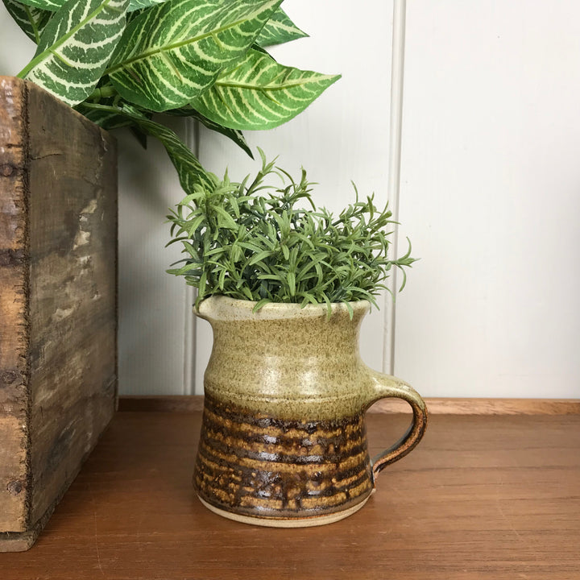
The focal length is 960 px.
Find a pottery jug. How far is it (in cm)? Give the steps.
Position in the image: (292, 414)
Endpoints: (287, 304), (295, 525)
Span in the image = sqrt((295 - 287)^2 + (525 - 304)^2) = 221 px
Real span: about 11.5 cm
Distance = focal length * real span / span in the image = 960 * 11.5 / 221 = 50.0 cm
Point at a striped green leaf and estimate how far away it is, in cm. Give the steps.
Position in the image: (261, 93)
Endpoints: (192, 105), (338, 78)
Span in the image = sqrt((338 - 192)^2 + (105 - 78)^2) = 148 px
Real span: about 9.2 cm
Distance = focal length * real span / span in the image = 960 * 9.2 / 148 = 59.7 cm
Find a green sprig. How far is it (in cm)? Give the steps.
Position in the image: (281, 242)
Endpoints: (172, 229), (414, 261)
Span in the image = sqrt((414 - 172)^2 + (261 - 229)^2) = 244 px
Real span: about 12.8 cm
Distance = focal length * real span / span in the image = 960 * 12.8 / 244 = 50.4 cm
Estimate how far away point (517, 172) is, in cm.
71.5
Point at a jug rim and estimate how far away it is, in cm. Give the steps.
Position in the image: (271, 308)
Endpoints: (193, 308), (369, 308)
Span in the image = 369 - 193 = 176 px
Real span: about 9.1 cm
Distance = focal length * real span / span in the image = 960 * 9.1 / 176 = 49.6 cm
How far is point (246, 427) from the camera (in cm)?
50.1
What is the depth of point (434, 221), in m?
0.715
